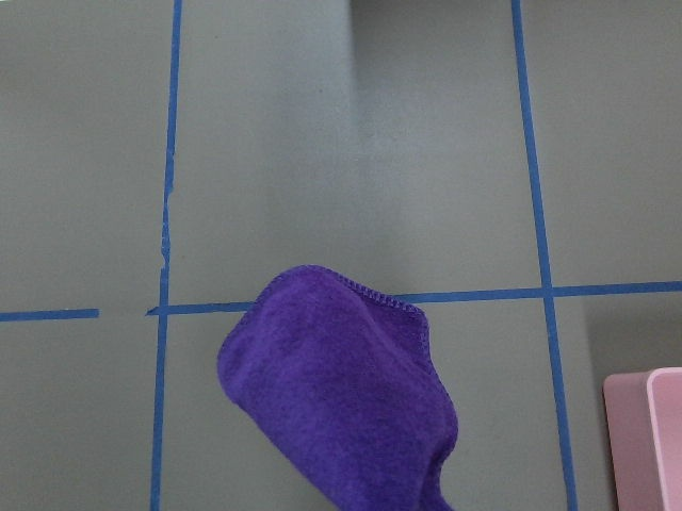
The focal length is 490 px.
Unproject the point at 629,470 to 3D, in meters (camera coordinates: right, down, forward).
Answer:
(0.252, 0.190, 0.431)

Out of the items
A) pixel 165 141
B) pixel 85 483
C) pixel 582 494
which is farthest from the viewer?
pixel 165 141

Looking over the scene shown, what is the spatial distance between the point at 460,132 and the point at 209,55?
0.31 metres

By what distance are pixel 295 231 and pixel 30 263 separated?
0.987 ft

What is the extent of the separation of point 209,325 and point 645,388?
0.40 meters

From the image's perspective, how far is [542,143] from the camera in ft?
1.76

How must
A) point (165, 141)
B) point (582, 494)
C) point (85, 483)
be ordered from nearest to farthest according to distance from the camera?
point (582, 494) < point (85, 483) < point (165, 141)

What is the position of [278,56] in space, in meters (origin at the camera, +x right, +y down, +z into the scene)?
(-0.075, -0.232, 0.579)

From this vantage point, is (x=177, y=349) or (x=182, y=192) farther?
(x=182, y=192)

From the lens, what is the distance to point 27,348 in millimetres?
531

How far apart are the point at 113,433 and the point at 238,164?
314 millimetres

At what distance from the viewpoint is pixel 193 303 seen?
1.732 ft

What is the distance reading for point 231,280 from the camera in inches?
20.86

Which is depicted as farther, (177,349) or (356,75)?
(356,75)

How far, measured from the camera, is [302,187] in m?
0.55

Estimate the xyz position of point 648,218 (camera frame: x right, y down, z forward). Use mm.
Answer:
(319, -37, 512)

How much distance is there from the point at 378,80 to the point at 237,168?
191mm

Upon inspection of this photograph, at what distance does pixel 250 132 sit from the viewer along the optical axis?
563 mm

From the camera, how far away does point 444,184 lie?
0.54 metres

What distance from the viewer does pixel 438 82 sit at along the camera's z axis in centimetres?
55.9

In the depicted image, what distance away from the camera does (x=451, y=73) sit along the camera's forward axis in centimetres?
56.0

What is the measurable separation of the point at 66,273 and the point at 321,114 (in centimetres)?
33.5
